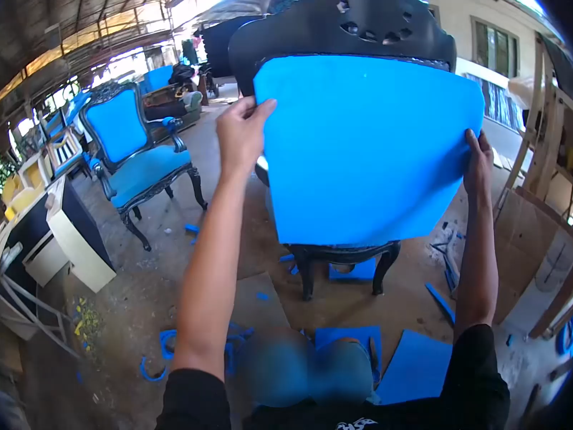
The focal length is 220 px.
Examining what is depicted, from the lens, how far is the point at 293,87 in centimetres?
28.4

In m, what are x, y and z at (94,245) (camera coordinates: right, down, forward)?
(-1.464, 0.246, 1.195)

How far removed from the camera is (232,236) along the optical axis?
28.6cm

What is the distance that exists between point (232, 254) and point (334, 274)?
855 mm

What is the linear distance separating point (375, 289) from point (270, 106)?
917 mm

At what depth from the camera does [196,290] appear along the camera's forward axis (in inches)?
10.07

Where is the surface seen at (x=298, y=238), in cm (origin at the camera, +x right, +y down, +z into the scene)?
(2.9, 5.7, 52.5)

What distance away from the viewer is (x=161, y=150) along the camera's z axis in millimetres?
1384

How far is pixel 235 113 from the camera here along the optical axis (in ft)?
0.908

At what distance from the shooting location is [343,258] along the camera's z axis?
72.8 centimetres

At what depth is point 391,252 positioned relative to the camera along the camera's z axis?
28.79 inches

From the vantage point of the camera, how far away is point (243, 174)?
27.9 cm

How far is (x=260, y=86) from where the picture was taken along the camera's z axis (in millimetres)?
278

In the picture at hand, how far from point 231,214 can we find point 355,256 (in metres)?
0.558

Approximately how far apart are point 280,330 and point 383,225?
65.2 cm

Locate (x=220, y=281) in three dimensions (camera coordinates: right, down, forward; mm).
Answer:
(-87, 89, 274)
